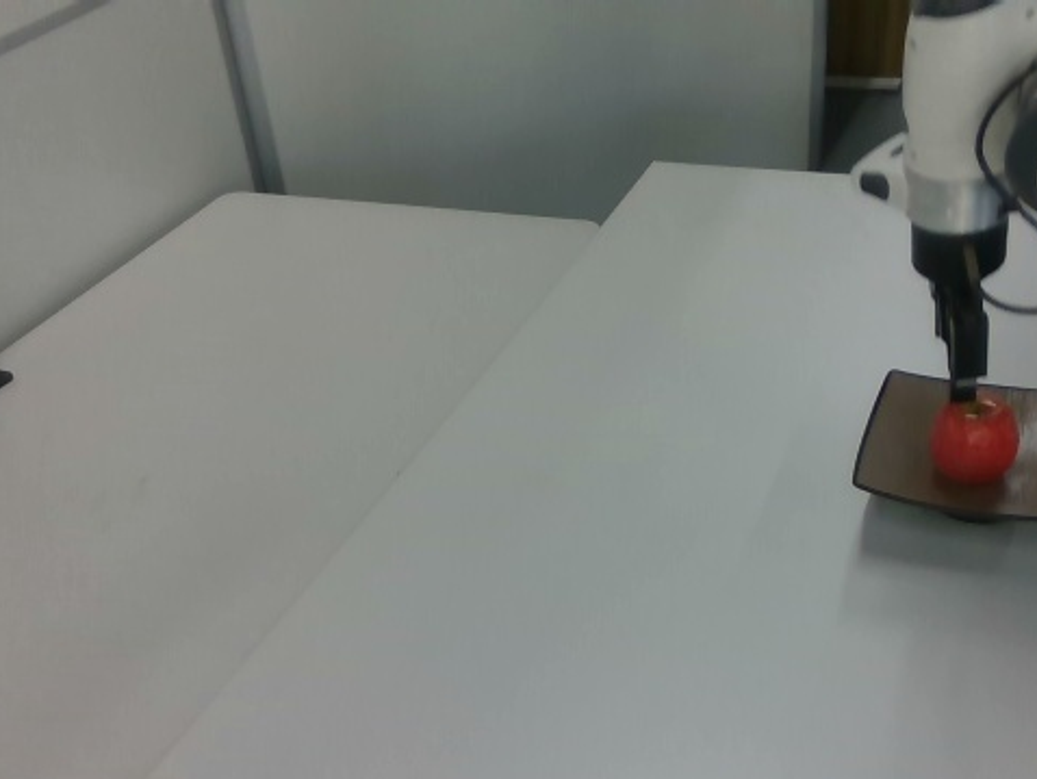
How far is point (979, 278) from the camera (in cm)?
106.7
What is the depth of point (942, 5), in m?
0.926
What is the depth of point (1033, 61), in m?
0.941
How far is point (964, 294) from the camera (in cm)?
107.6
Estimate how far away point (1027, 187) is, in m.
0.904
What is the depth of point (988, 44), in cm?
92.1
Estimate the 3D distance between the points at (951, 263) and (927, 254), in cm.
2.1
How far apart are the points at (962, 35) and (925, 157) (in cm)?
10.2
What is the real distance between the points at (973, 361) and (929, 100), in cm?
23.4
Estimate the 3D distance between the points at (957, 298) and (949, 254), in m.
0.043
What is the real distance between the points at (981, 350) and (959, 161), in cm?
16.2
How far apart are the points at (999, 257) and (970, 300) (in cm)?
4.0
